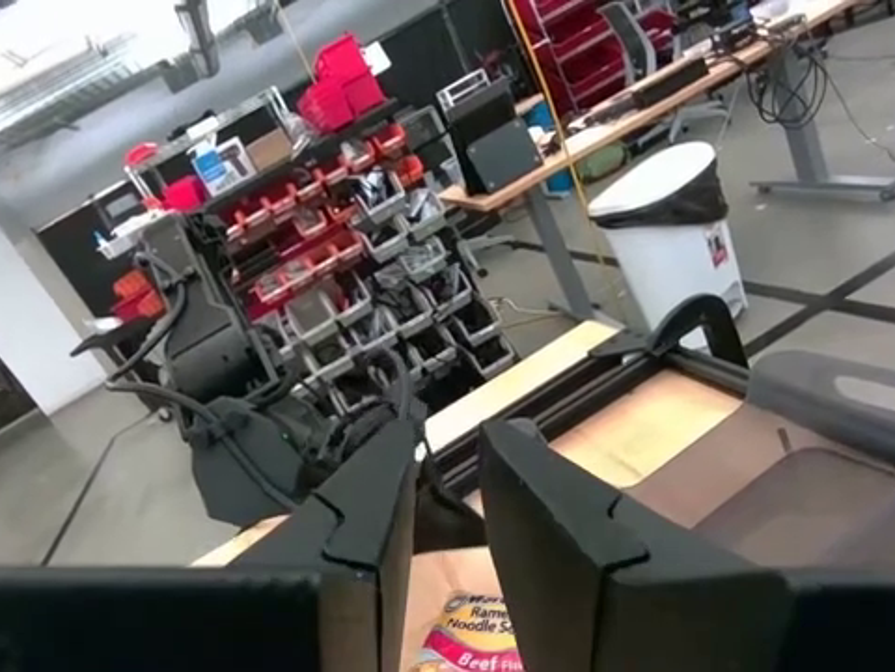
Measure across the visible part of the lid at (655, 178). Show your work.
Real size: about 49.9 cm
Opposite edges: (590, 216), (711, 146)
Apparent size = sqrt((711 - 590)^2 + (216 - 146)^2) = 140 px
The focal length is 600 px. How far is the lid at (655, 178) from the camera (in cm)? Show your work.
Depth = focal length * real size / apparent size = 600 * 49.9 / 140 = 213.9 cm
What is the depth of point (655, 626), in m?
0.049
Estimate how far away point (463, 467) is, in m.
0.612
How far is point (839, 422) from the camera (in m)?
0.420
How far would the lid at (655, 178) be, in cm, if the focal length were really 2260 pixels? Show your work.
Depth = focal length * real size / apparent size = 2260 * 49.9 / 140 = 805.5 cm
